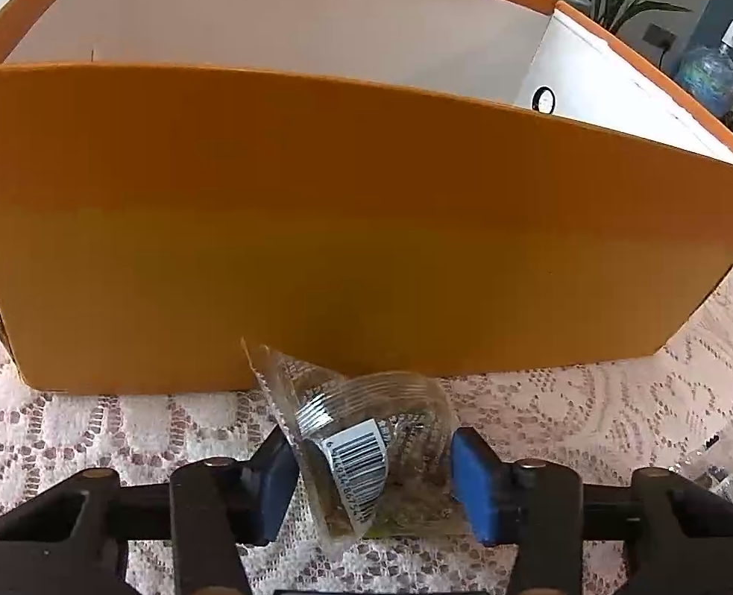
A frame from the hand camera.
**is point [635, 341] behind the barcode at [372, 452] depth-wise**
Yes

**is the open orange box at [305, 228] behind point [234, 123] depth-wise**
Yes

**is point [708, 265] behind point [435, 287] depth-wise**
Yes

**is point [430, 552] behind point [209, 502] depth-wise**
Yes

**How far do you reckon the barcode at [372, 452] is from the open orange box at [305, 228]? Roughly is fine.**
Approximately 58 mm

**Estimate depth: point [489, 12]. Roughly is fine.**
Approximately 317 mm

